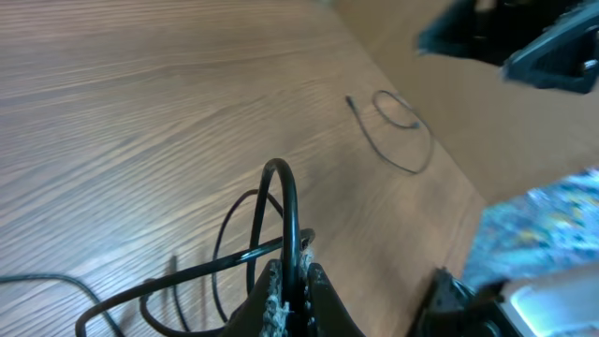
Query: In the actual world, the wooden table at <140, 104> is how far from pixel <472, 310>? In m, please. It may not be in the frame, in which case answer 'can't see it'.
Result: About 0.542 m.
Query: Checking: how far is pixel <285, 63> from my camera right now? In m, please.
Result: About 0.684 m.
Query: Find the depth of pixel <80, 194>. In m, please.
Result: About 0.342 m.
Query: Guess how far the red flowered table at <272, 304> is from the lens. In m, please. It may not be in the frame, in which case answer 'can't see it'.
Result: can't see it
